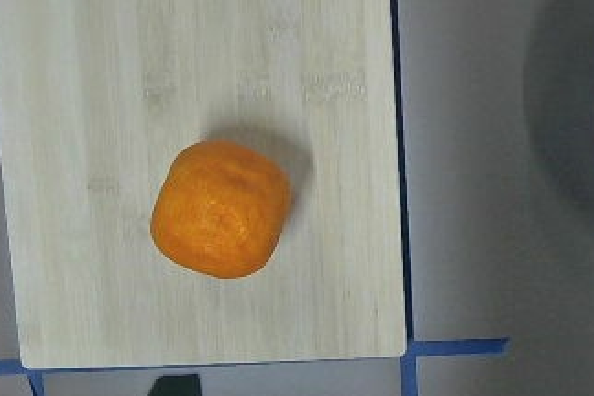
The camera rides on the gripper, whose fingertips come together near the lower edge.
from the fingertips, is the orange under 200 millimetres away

No.

